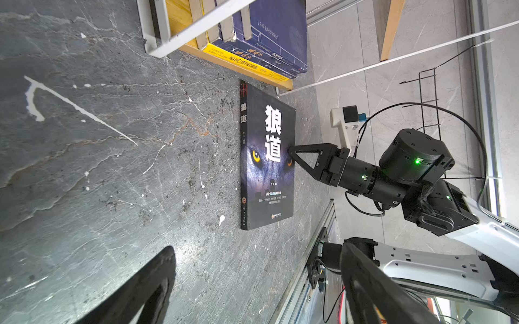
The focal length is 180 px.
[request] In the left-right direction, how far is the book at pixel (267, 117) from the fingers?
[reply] 16 millimetres to the right.
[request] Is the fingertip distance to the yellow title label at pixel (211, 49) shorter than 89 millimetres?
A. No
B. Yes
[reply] A
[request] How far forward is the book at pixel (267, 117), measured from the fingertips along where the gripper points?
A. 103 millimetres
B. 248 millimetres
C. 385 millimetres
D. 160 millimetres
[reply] B
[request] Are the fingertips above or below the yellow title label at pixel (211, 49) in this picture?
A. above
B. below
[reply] B
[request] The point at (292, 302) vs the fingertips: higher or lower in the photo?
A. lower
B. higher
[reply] A
